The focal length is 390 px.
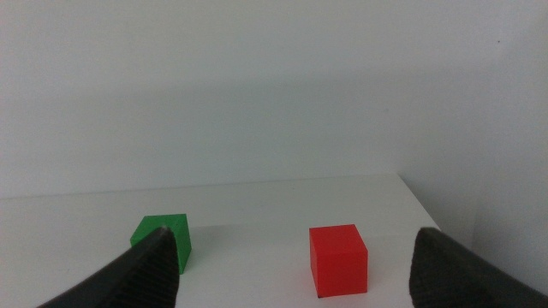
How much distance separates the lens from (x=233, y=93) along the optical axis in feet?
1.970

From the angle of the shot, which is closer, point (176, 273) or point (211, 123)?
point (176, 273)

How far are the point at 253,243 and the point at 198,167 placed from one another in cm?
21.5

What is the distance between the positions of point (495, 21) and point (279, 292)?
49.3 centimetres

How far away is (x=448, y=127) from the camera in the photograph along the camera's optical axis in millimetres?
632

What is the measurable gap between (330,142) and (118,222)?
34.2 centimetres

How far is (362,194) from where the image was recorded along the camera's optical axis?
0.590 meters

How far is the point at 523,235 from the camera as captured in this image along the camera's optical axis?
22.17 inches

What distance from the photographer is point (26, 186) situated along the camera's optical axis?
0.652m

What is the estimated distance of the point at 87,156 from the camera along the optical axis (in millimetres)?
634

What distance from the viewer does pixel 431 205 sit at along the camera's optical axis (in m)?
0.685

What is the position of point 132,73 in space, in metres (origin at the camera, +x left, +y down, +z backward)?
(0.212, -0.120, -0.582)

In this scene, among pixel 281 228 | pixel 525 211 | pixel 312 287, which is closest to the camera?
pixel 312 287

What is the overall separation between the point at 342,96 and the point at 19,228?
500 millimetres

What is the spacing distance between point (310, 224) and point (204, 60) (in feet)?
0.940

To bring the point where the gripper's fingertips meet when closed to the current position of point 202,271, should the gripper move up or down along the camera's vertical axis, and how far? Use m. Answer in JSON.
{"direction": "down", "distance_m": 0.100}

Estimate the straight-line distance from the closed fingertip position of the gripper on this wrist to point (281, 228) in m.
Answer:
0.398

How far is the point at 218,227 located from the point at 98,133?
263 millimetres

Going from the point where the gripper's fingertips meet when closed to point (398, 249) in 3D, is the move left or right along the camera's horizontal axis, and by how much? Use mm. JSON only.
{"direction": "right", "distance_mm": 140}

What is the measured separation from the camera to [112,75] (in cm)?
58.2

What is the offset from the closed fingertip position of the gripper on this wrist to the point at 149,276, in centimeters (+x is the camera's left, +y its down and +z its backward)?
(3.7, -0.1, 2.4)

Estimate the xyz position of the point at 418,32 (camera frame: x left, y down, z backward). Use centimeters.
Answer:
(-21.2, -17.7, -57.4)

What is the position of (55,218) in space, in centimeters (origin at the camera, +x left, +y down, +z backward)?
(31.2, 9.3, -55.5)

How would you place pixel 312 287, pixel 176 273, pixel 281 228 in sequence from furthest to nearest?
pixel 281 228 > pixel 312 287 > pixel 176 273

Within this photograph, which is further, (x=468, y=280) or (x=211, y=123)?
(x=211, y=123)

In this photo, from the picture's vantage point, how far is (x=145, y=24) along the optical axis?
21.93 inches

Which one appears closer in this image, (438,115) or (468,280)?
(468,280)
